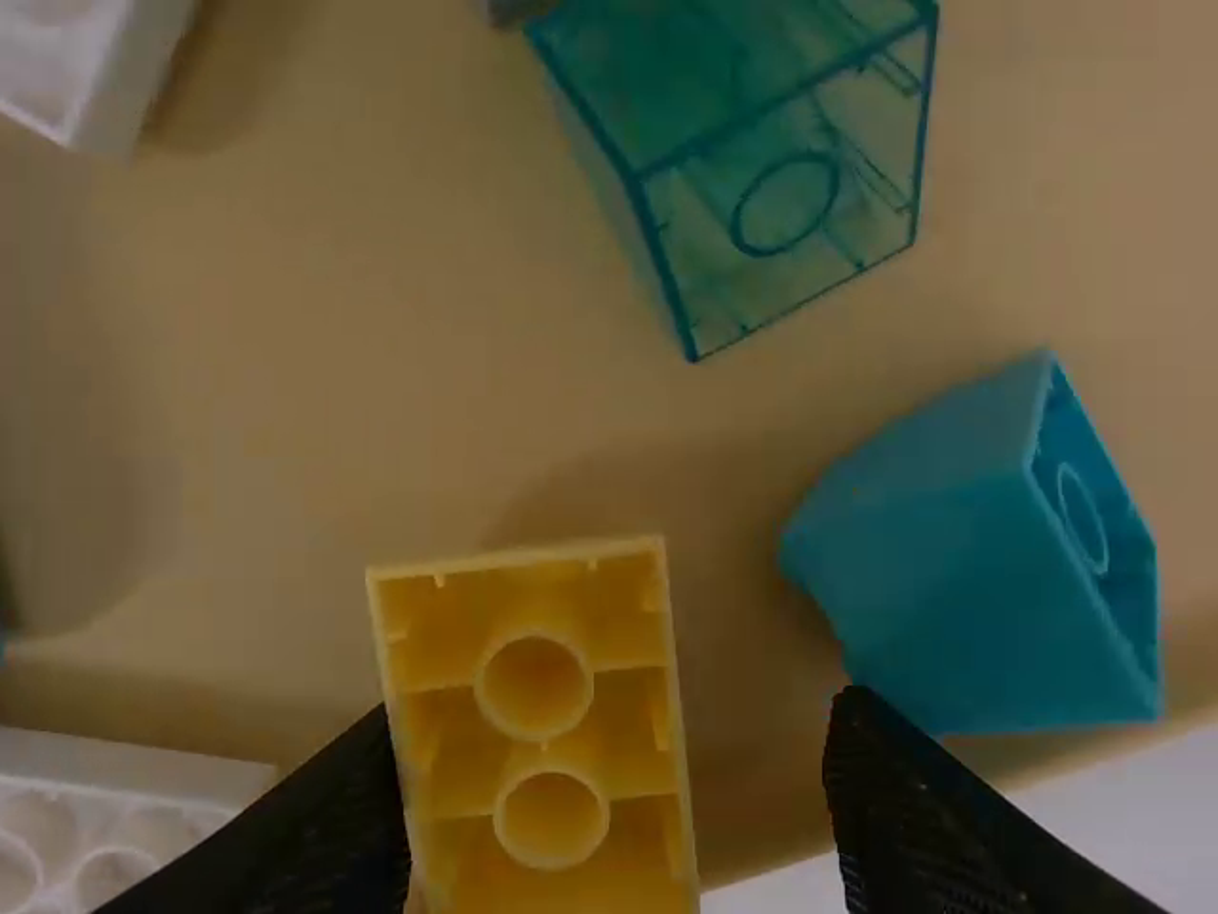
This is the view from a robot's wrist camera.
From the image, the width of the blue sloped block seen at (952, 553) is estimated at 1.6 in.
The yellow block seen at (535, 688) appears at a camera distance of 3.2 in.
